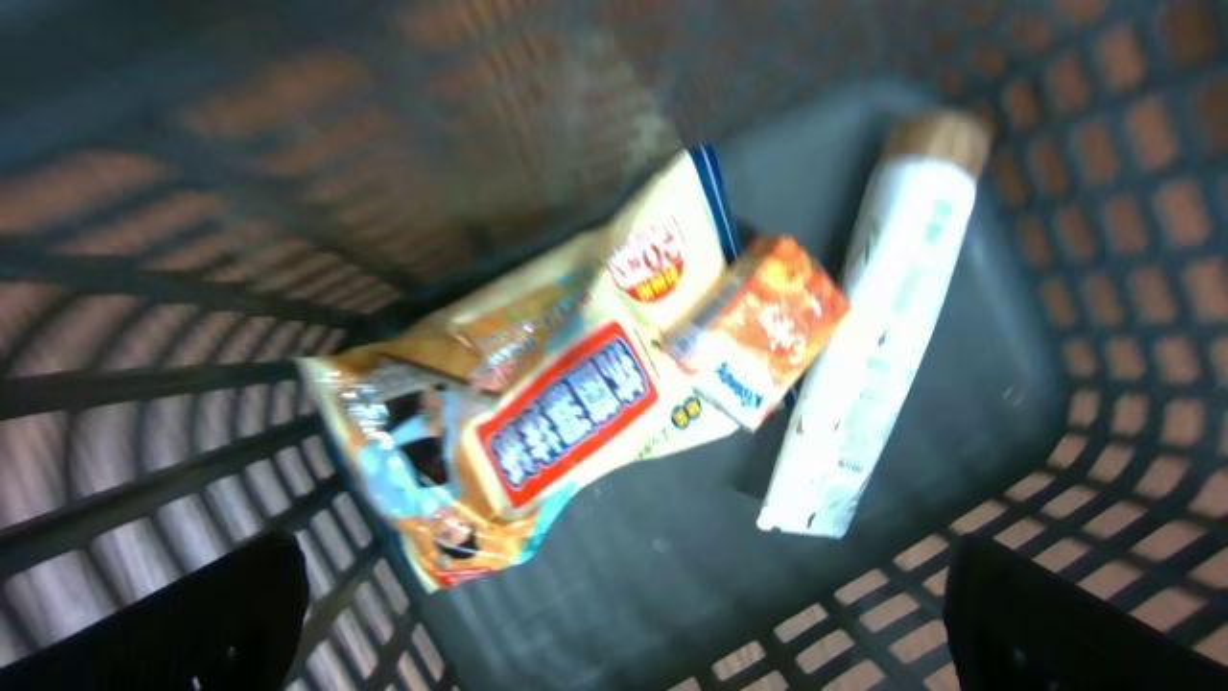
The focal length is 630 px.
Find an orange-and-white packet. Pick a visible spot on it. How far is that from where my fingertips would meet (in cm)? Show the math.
Where the fingertips would meet: pixel (610, 568), depth ≈ 9.5 cm
Orange-and-white packet: pixel (749, 342), depth ≈ 26.8 cm
Ahead = object depth − fingertip depth = 26.8 − 9.5 = 17.3 cm
Right of the fingertips ≈ 5.8 cm
Down from the fingertips ≈ -3.6 cm
Straight-line distance = √(ahead² + right² + down²) = √(17.3² + 5.8² + (-3.6)²) = 18.6 cm
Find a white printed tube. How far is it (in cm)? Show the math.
Position in the image: (918, 200)
Edge pixels: (808, 534), (950, 111)
Span in pixels = √((950 − 808)² + (534 − 111)²) = 446 px
Real span ≈ 21.6 cm
Distance = focal length × real span / span in pixels = 630 × 21.6 / 446 = 30.5 cm
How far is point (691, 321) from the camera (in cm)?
27.6
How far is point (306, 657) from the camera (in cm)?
20.2
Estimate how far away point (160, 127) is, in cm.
9.2
